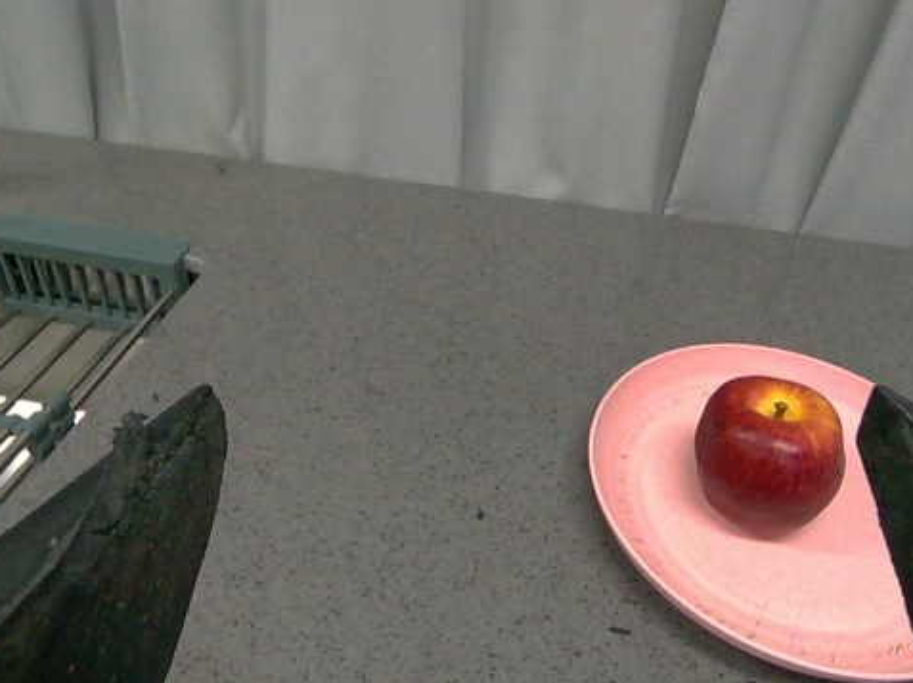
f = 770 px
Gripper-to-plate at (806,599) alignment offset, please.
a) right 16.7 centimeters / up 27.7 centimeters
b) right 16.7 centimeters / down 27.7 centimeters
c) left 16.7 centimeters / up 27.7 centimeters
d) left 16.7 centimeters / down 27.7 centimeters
b)
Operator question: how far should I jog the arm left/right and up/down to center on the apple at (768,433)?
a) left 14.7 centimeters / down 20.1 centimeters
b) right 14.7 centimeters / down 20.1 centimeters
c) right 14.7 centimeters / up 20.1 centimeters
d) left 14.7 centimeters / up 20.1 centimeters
b)
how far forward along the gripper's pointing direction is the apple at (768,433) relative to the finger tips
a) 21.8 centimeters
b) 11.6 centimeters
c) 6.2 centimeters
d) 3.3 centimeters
a)
